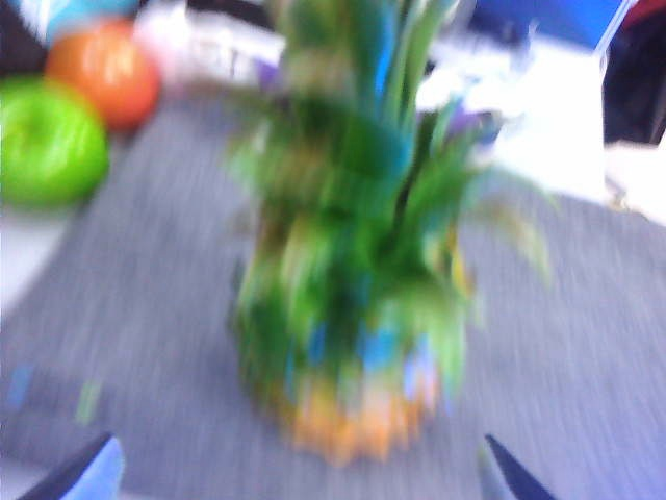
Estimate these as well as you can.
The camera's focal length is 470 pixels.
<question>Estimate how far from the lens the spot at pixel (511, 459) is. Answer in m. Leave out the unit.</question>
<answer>0.087</answer>
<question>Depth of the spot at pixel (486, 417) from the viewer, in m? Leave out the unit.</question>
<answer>0.257</answer>
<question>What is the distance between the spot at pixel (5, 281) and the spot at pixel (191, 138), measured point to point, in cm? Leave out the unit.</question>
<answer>14.6</answer>
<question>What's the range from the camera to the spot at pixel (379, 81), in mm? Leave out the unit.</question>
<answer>126</answer>
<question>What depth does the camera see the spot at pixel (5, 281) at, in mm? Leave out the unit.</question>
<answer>262</answer>
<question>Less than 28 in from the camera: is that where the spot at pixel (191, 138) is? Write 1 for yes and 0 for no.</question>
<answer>1</answer>
